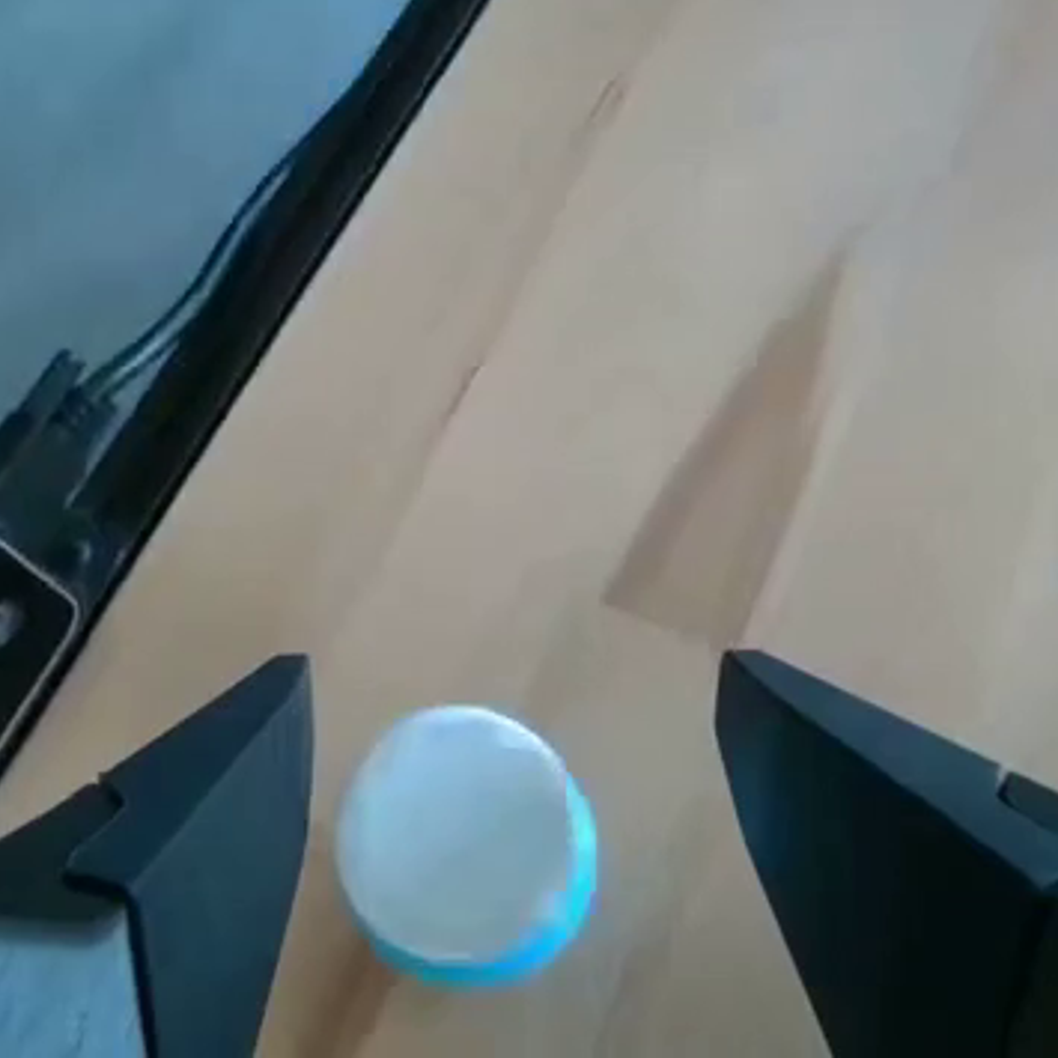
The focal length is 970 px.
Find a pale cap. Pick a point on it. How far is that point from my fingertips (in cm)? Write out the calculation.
Where the fingertips would meet: at (536, 686), depth ~ 10.9 cm
Pale cap: at (469, 838), depth ~ 10.3 cm
Ahead = object depth - fingertip depth = 10.3 - 10.9 = -0.6 cm
Right of the fingertips ~ -0.8 cm
Down from the fingertips ~ 1.5 cm
Total distance = sqrt(ahead**2 + right**2 + down**2) = sqrt((-0.6)**2 + (-0.8)**2 + 1.5**2) = 1.8 cm
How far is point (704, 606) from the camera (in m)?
0.215
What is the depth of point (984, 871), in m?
0.063
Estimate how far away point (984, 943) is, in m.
0.064
